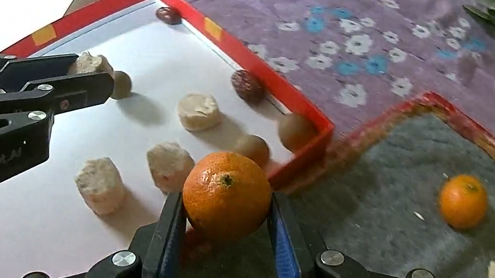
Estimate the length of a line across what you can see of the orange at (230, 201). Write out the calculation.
Physical size: about 3.4 cm
Edge pixels: (207, 155), (247, 235)
Size in the image = sqrt((247 - 207)^2 + (235 - 155)^2) = 89 px
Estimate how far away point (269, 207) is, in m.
0.111
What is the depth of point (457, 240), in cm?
13.4
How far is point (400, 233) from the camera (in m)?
0.148
